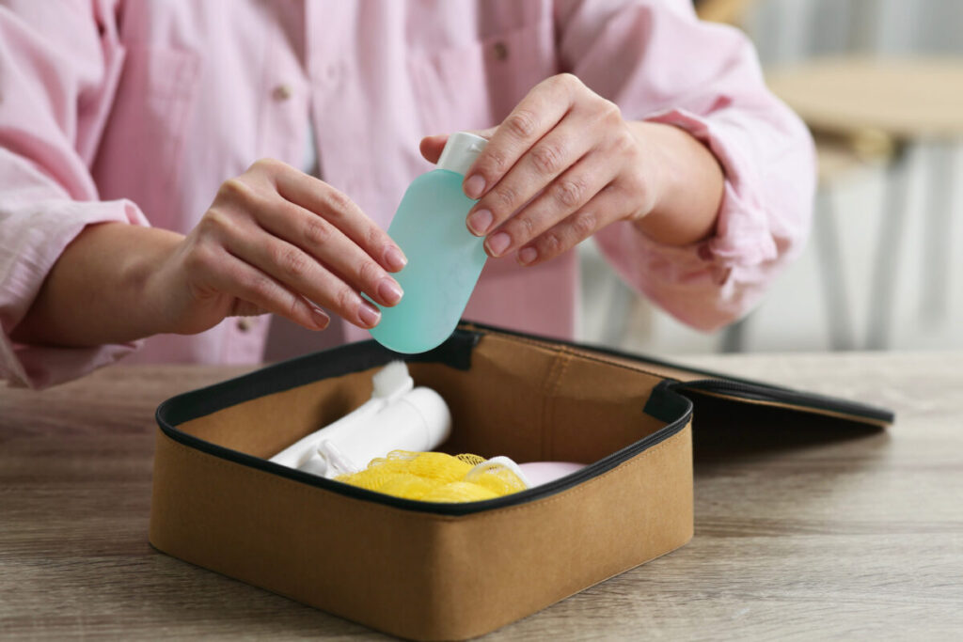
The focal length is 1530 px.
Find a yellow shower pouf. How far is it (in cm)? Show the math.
Location: (435, 477)
Opposite edges: (335, 477), (524, 483)
Size in the image = √((524 - 335)² + (483 - 477)²) = 189 px
Real size ≈ 10.4 cm
Distance from the camera = focal length · real size / size in the image = 1530 · 10.4 / 189 = 84.2 cm
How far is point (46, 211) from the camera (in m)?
1.025
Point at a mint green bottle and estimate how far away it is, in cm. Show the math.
Location: (434, 253)
Opposite edges: (411, 353), (459, 132)
Size in the image = √((459 - 411)² + (353 - 132)²) = 226 px
Real size ≈ 12.8 cm
Distance from the camera = focal length · real size / size in the image = 1530 · 12.8 / 226 = 86.7 cm
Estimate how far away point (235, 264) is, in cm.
87.5
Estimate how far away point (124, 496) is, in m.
0.947
